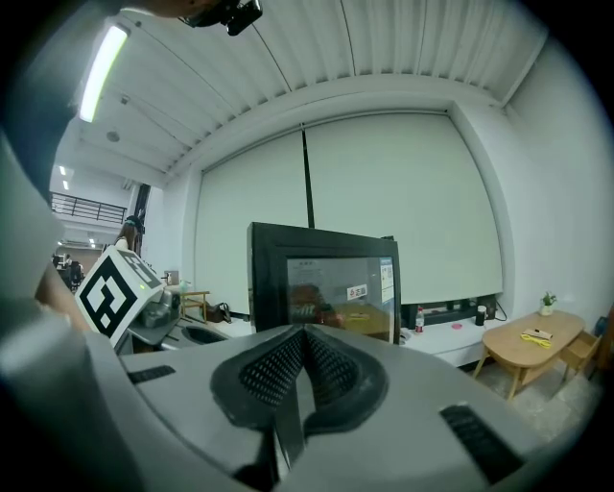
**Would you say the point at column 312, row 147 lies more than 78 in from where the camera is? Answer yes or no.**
No

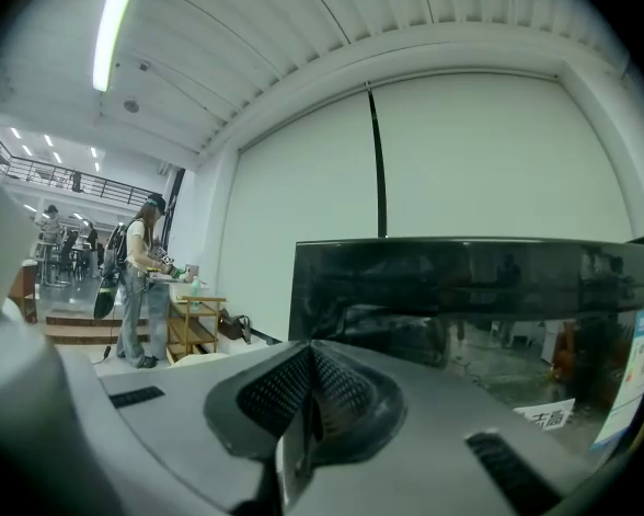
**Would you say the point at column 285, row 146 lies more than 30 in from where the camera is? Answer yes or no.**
Yes

